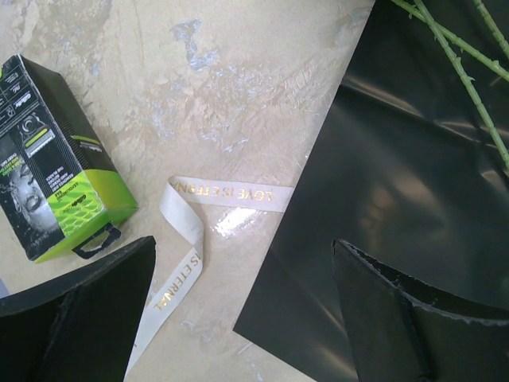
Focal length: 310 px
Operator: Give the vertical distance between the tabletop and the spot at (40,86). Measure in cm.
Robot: approximately 5 cm
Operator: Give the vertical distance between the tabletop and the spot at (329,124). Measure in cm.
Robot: approximately 0 cm
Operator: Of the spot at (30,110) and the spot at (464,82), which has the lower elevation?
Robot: the spot at (464,82)
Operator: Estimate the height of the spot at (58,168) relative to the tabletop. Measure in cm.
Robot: approximately 5 cm
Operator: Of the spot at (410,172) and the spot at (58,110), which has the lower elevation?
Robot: the spot at (410,172)
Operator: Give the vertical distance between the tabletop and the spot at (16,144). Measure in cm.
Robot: approximately 5 cm
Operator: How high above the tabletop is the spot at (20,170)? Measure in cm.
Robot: approximately 5 cm
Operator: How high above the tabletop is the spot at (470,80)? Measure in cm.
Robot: approximately 2 cm
